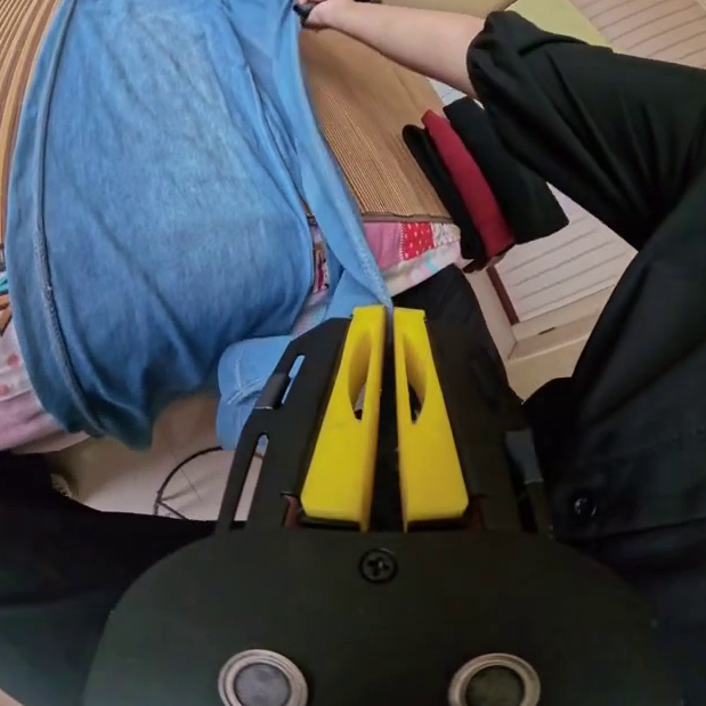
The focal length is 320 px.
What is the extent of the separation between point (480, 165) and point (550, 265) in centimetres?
232.3

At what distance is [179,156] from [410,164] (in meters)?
0.611

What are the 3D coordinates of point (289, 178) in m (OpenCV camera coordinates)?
(-0.090, -0.228, 0.386)

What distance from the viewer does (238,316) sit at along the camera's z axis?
0.359 meters

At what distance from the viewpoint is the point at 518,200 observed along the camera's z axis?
2.473 ft

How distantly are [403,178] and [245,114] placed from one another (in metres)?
0.402

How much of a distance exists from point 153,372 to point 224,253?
143 mm

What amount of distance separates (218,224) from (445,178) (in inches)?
27.50

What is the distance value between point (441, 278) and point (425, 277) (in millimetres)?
39

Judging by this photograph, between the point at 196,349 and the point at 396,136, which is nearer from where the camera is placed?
the point at 196,349

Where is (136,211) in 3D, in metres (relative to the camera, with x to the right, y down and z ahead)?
(-0.209, -0.125, 0.249)

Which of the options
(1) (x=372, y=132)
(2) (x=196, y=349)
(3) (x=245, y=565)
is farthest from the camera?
(1) (x=372, y=132)

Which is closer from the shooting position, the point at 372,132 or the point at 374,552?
the point at 374,552

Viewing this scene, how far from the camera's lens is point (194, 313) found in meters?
0.308

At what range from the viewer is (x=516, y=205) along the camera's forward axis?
2.506 feet

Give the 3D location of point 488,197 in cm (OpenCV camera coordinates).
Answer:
(37.3, -42.8, 77.4)

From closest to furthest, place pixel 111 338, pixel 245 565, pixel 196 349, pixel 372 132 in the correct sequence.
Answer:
pixel 245 565, pixel 111 338, pixel 196 349, pixel 372 132

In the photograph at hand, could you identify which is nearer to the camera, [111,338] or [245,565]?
[245,565]

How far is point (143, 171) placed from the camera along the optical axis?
256 mm

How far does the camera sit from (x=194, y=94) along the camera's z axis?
314mm

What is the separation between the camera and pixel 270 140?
38.5 cm

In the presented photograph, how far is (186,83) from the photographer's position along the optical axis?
1.011 ft

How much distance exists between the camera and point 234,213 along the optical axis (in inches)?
12.67
